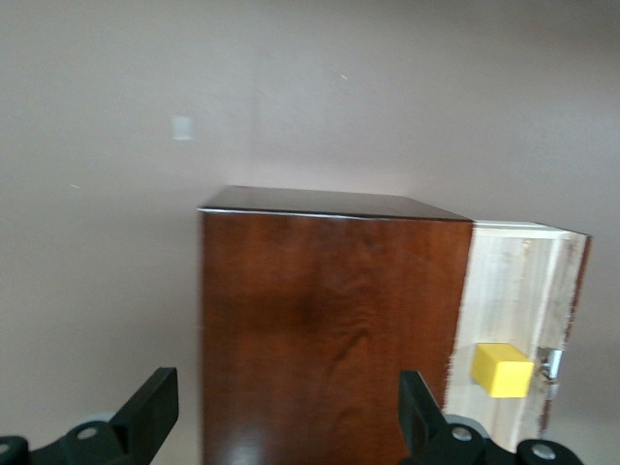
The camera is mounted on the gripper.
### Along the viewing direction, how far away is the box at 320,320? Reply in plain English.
Depth: 36.1 centimeters.

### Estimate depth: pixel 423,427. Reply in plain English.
That's 11.3 centimeters.

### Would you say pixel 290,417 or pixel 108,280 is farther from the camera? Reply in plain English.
Pixel 108,280 sits farther back.

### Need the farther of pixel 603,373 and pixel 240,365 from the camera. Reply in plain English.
Looks like pixel 603,373.

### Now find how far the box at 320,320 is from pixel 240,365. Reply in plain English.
Around 8.9 centimeters.

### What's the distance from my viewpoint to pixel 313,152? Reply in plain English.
Estimated at 53.1 centimeters.

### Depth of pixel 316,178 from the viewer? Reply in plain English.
Roughly 53.9 centimeters from the viewpoint.

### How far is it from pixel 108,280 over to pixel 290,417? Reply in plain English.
33.3 centimeters

